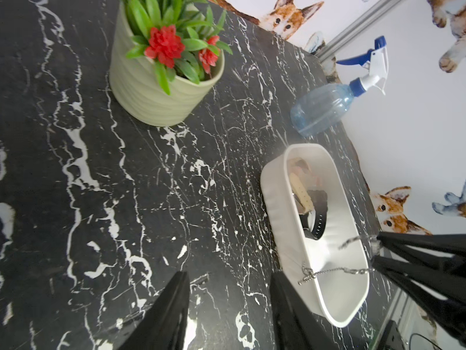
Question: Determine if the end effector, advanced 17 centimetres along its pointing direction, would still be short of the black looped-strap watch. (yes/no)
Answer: Yes

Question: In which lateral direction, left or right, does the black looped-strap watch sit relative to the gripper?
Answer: Right

